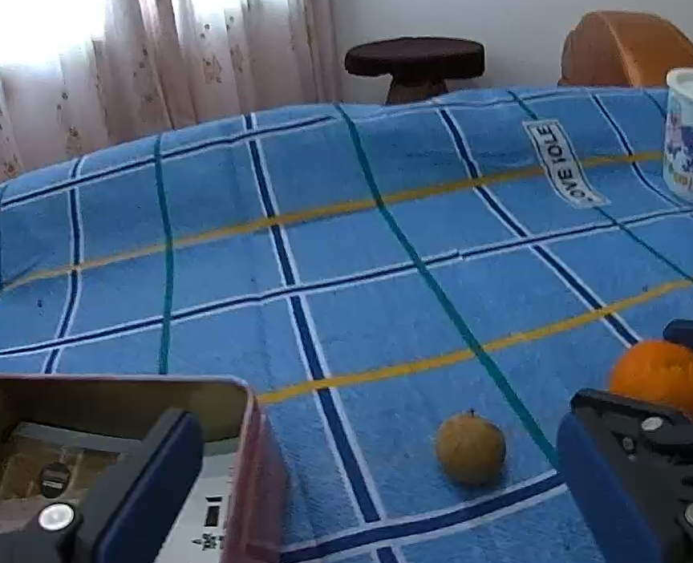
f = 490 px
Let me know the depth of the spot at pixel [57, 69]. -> The image puts the spot at pixel [57, 69] at a depth of 97.3 cm.
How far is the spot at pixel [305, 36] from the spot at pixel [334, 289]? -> A string stretched from the spot at pixel [305, 36] to the spot at pixel [334, 289] would measure 208.4 cm.
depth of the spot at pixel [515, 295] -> The camera is separated from the spot at pixel [515, 295] by 26.0 cm.
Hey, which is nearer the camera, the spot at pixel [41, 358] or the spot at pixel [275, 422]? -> In the comparison between the spot at pixel [41, 358] and the spot at pixel [275, 422], the closer to the camera is the spot at pixel [275, 422].
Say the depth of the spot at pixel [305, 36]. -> The depth of the spot at pixel [305, 36] is 203.0 cm.
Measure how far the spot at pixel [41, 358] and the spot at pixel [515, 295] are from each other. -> The vector from the spot at pixel [41, 358] to the spot at pixel [515, 295] has a length of 28.5 cm.
